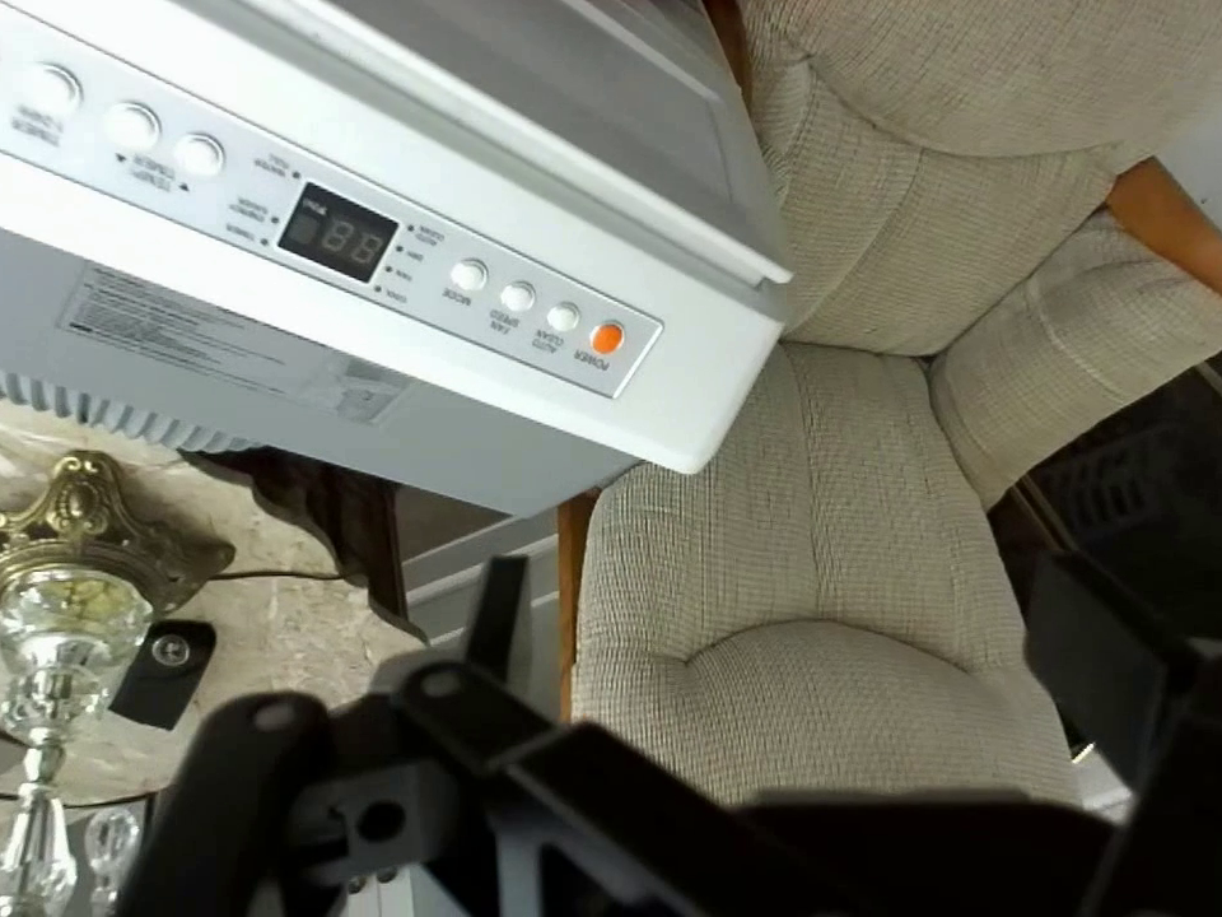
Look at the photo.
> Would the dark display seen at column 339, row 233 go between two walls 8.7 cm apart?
Yep.
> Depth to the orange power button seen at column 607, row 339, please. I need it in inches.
17.7 in.
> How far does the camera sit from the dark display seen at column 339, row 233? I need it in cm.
37.3 cm.
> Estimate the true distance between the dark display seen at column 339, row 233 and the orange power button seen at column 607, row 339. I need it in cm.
13.5 cm.
